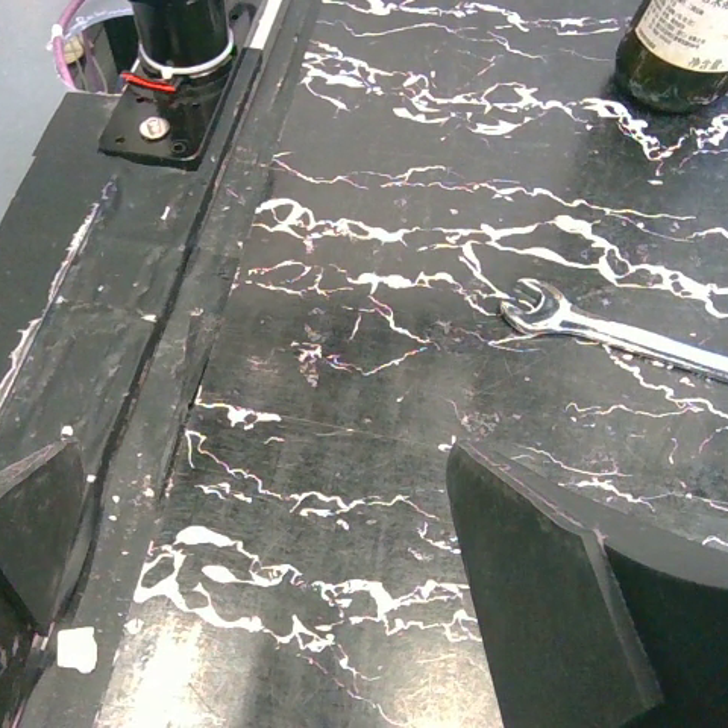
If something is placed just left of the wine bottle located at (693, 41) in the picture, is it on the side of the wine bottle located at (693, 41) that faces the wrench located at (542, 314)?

Yes.

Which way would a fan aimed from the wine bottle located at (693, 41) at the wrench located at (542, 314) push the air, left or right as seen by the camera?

Left.

